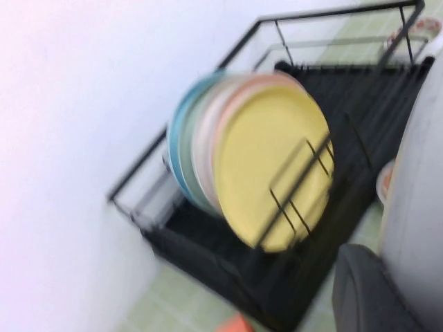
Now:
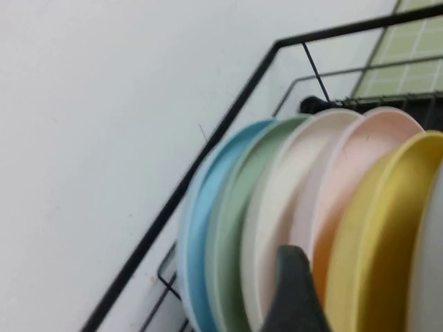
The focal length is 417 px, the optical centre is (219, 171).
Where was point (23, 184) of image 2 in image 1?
[87, 102]
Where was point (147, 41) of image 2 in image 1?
[161, 20]
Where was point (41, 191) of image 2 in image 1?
[96, 107]
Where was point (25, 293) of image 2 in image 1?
[86, 162]
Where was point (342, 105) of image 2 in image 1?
[300, 69]
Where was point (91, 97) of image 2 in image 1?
[125, 54]
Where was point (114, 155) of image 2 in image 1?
[137, 90]
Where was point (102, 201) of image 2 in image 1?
[129, 117]
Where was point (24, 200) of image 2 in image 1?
[87, 111]
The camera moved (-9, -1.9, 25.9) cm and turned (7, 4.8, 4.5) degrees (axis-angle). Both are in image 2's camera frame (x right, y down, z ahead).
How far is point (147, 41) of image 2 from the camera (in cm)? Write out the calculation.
In image 1: (161, 20)
Lens distortion: small
Corrected for the turn = (161, 20) rotated by (-7, -4.8, -4.5) degrees = (118, 80)
Shift in y = 80 − 41 = 39 px
Pixels from centre = 80 − 171 = -91 px
Depth = (focal length × move down − pixels from centre × move ahead) / shift = (417 × (-1.9) − (-91) × 25.9) / 39 = (-792.3 − (-2356.9)) / 39 = 1564.6 / 39 = 40.1 cm
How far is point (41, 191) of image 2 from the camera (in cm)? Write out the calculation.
In image 1: (96, 107)
Lens distortion: small
Corrected for the turn = (96, 107) rotated by (-7, -4.8, -4.5) degrees = (56, 169)
Shift in y = 169 − 191 = -22 px
Pixels from centre = 169 − 171 = -2 px
Depth = (focal length × move down − pixels from centre × move ahead) / shift = (417 × (-1.9) − (-2) × 25.9) / (-22) = (-792.3 − (-51.8)) / (-22) = -740.5 / (-22) = 33.7 cm
